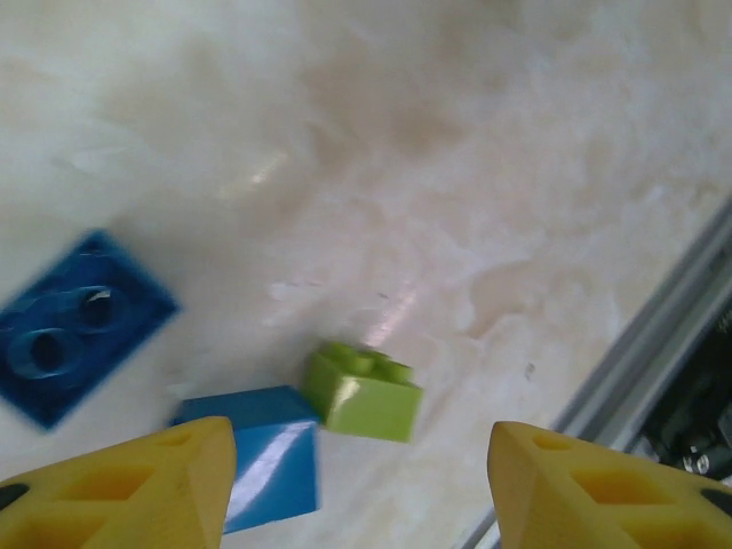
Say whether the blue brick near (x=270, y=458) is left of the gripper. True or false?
true

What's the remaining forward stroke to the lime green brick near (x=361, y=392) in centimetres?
4.5

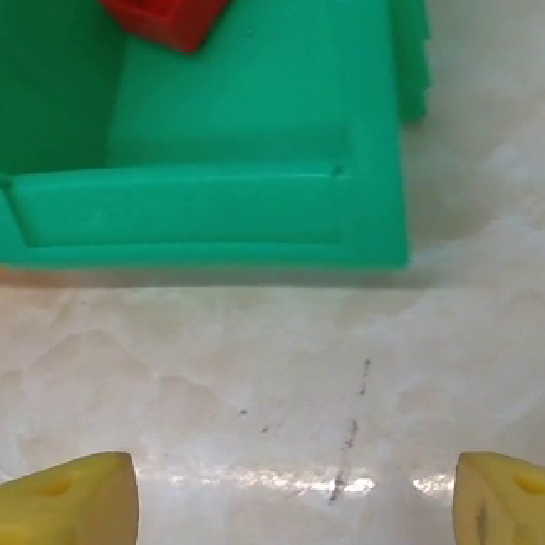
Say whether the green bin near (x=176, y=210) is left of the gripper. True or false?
true

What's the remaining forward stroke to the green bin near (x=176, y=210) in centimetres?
8.4

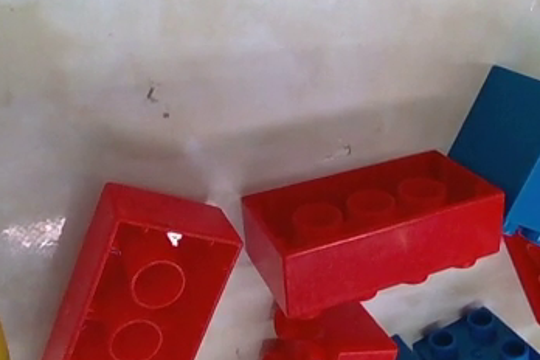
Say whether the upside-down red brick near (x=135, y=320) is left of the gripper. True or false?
true

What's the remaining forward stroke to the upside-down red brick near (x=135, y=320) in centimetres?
3.8

